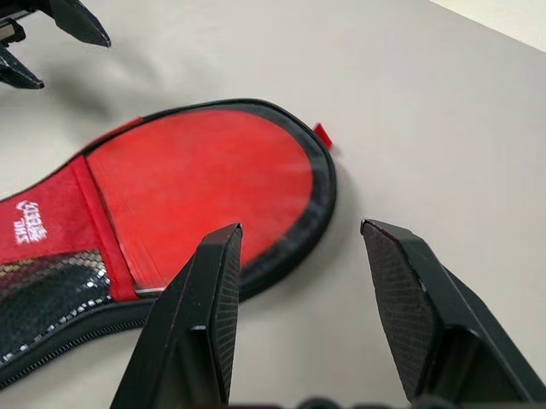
The camera sees pixel [32, 203] at a depth of 220 millimetres.
The camera sees pixel [199, 117] at a depth of 270 millimetres.
Looking through the camera, pixel [200, 160] is about 246 millimetres away.
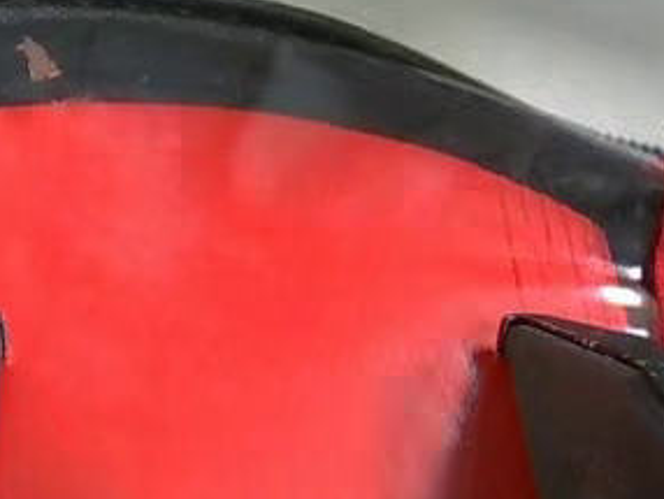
The camera sees pixel [282, 170] at a depth of 124 millimetres.
The camera sees pixel [616, 10] at a depth of 178 millimetres.
Looking through the camera, pixel [293, 26] is about 135 millimetres away.
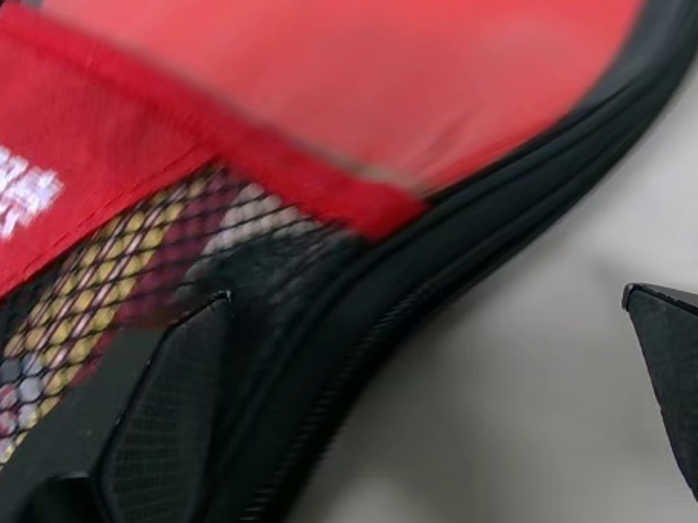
The camera sees pixel [88, 361] at a depth of 111 millimetres.
The camera sees pixel [248, 98] at a depth of 130 millimetres.
Looking through the camera, pixel [296, 332] is about 100 millimetres away.
